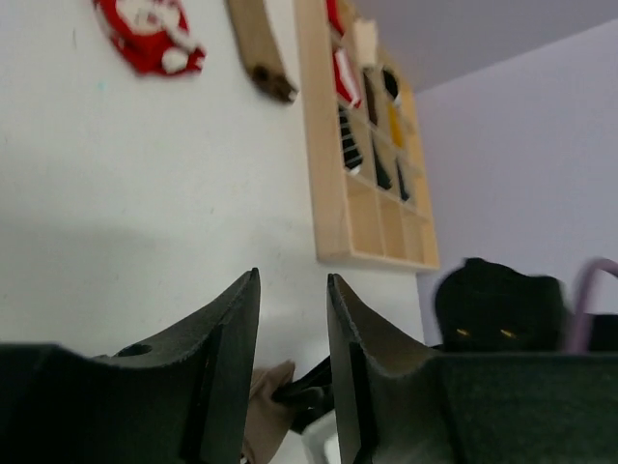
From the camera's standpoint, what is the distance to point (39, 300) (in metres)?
0.217

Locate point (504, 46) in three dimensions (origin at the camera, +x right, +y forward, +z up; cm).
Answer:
(41.5, 78.7, 39.5)

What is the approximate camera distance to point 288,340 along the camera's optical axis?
0.409m

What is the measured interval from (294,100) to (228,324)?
43.0cm

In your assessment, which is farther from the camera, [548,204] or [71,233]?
[548,204]

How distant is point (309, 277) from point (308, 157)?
16.6 cm

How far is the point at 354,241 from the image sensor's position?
1.901ft

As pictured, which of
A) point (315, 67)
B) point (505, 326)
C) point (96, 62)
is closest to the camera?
point (505, 326)

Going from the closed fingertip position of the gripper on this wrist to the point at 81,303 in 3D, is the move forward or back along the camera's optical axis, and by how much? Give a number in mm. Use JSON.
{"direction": "forward", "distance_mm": 87}

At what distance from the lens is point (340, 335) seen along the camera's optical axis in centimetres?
9.3

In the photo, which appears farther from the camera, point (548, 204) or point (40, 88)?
point (548, 204)

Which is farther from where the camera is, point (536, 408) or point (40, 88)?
point (40, 88)

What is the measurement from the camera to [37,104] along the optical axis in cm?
23.4

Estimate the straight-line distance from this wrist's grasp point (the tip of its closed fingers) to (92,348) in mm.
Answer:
166

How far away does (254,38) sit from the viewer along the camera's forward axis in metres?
0.438

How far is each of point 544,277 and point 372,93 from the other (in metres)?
0.514

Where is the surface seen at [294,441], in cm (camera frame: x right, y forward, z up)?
(-1.4, 38.7, -21.3)

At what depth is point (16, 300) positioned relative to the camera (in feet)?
0.683

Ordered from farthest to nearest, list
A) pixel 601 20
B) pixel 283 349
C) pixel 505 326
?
pixel 601 20, pixel 283 349, pixel 505 326

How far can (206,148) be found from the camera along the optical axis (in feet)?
1.161

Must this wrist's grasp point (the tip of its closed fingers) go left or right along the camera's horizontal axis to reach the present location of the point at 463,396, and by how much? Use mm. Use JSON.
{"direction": "right", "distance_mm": 19}

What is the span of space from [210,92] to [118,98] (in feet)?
0.349

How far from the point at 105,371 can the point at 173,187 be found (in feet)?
0.950

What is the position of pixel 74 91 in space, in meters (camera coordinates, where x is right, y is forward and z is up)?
(-0.160, 0.256, 0.098)

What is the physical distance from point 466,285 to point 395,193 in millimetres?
469

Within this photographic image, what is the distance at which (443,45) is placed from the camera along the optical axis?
77.8 centimetres

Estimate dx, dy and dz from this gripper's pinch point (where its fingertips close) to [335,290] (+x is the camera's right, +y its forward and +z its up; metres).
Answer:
(0.015, -0.027, 0.000)
